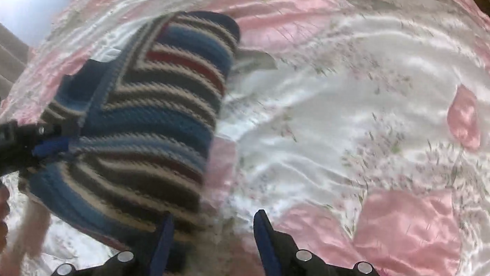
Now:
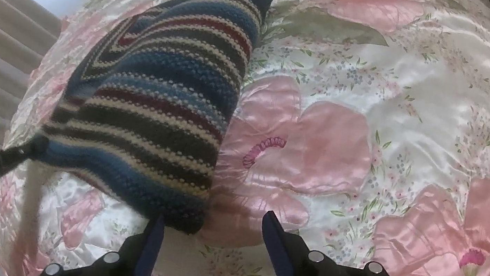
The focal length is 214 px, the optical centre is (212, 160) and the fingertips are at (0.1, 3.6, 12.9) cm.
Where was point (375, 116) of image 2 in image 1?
[244, 142]
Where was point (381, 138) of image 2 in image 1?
[246, 162]
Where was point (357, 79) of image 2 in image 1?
[234, 109]
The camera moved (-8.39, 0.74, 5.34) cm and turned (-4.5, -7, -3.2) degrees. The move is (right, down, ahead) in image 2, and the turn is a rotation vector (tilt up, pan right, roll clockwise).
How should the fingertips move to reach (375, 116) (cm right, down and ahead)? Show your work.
In image 1: (244, 142)
Lens distortion: too large to triangulate
Estimated depth ≈ 14.2 cm
Right of the camera ≈ 14.0 cm
Down from the camera ≈ -3.7 cm
Offset = (right, down, depth) - fingertips = (14.0, -3.7, 14.2) - (0.1, 3.6, 12.9) = (13.9, -7.3, 1.3) cm
Between the fingers? no
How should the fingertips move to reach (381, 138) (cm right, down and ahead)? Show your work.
In image 1: (246, 162)
Lens distortion: too large to triangulate
Estimated depth ≈ 13.4 cm
Right of the camera ≈ 13.8 cm
Down from the camera ≈ -1.8 cm
Offset = (right, down, depth) - fingertips = (13.8, -1.8, 13.4) - (0.1, 3.6, 12.9) = (13.7, -5.4, 0.5) cm
Between the fingers? no
